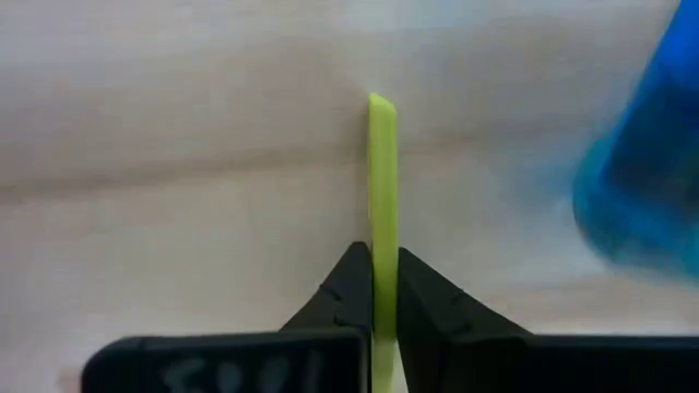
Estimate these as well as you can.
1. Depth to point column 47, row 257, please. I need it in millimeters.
That's 97 mm.
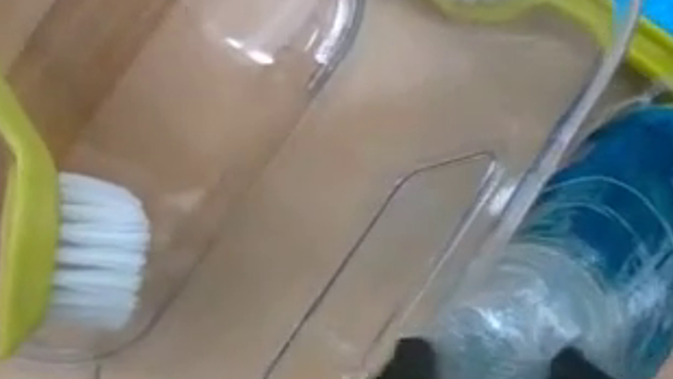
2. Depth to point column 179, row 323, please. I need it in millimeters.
That's 210 mm.
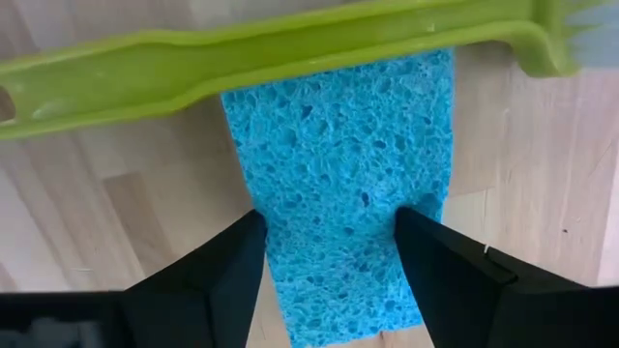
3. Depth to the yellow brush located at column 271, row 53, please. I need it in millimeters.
That's 82 mm.
